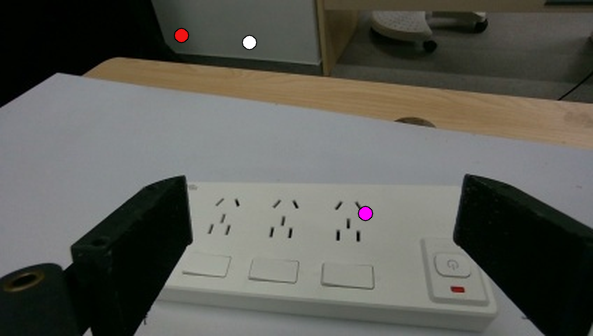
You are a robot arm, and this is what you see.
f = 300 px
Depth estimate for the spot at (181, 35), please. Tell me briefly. Maybe 156.2 centimetres.
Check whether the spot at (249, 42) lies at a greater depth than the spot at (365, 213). Yes
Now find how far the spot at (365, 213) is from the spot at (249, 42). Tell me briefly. About 144.4 centimetres, straight-line.
